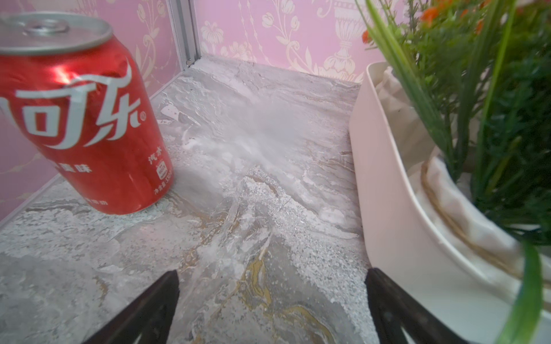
Q: Please tell me the depth of the point at (254, 203) as seen from the camera.
A: About 17.9 cm.
Q: which is deeper the point at (428, 50) or the point at (254, 160)
A: The point at (254, 160) is further.
Q: How far from the point at (335, 322) is the point at (254, 203)?
A: Around 10.1 cm, point to point.
Q: Which has more distance from the camera: the point at (174, 290) or the point at (335, 322)?
A: The more distant is the point at (335, 322).
Q: I'd like the distance from the camera to the point at (347, 33).
A: Somewhere near 36.7 cm.
Q: is the camera less than 6 cm away from the point at (80, 287)
A: No
